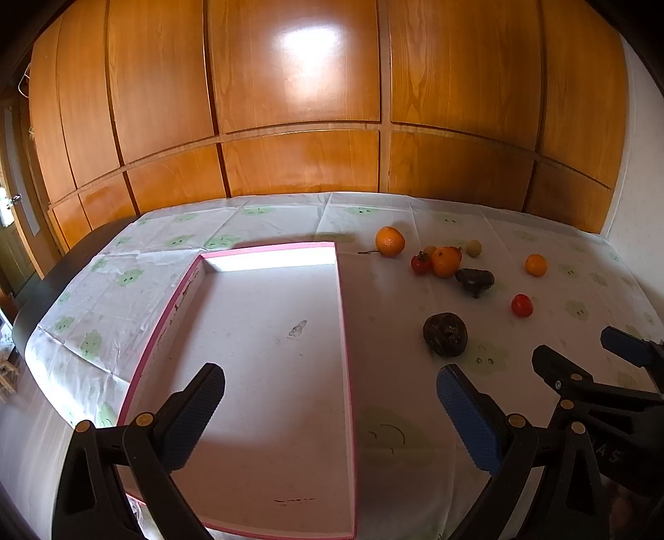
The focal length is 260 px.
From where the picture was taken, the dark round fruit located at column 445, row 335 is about 20.9 cm away.
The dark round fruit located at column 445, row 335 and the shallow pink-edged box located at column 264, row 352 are 16.5 cm apart.
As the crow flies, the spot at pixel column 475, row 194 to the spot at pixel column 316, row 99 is 41.3 cm.
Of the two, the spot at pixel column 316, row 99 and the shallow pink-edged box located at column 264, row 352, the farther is the spot at pixel column 316, row 99.
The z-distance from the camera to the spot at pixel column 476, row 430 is 6.5 cm.
